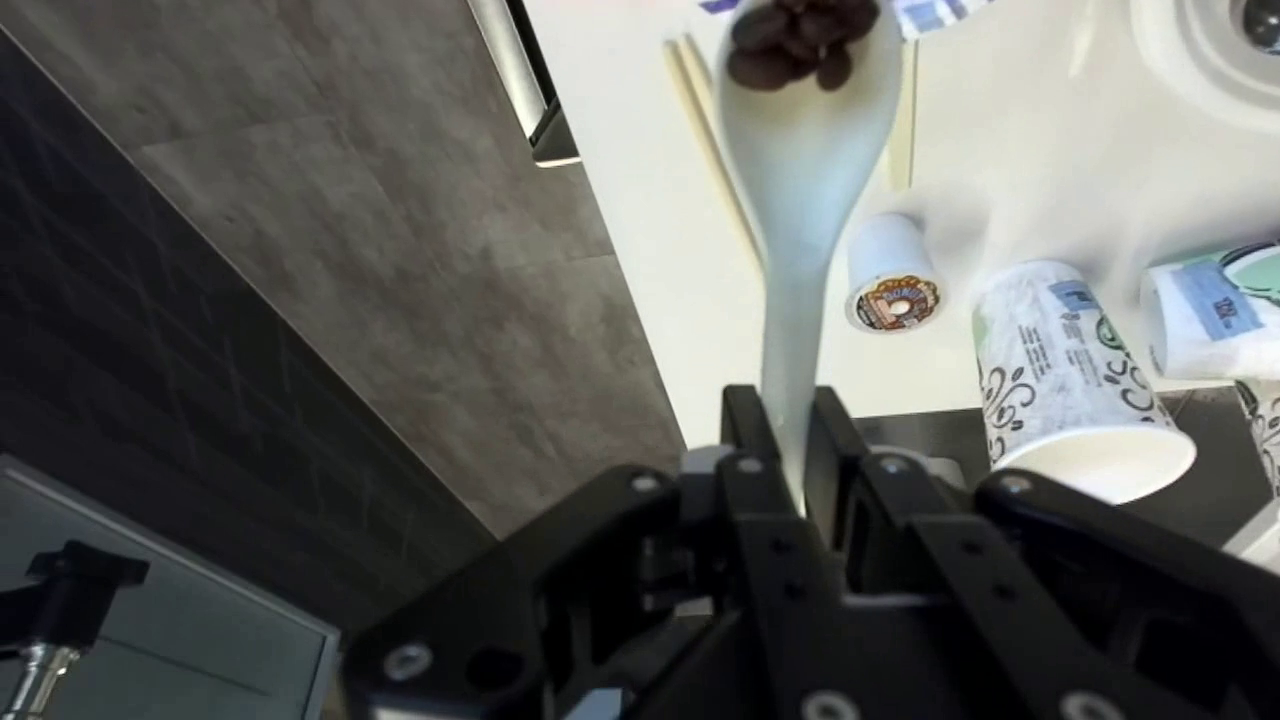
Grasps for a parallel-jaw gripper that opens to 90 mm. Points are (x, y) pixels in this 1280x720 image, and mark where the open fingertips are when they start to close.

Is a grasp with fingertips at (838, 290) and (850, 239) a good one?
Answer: No

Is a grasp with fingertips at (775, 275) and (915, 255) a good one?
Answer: No

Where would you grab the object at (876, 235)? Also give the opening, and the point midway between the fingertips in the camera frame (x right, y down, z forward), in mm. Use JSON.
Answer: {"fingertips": [[818, 277], [958, 244]], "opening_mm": 69, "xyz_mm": [123, -52, 375]}

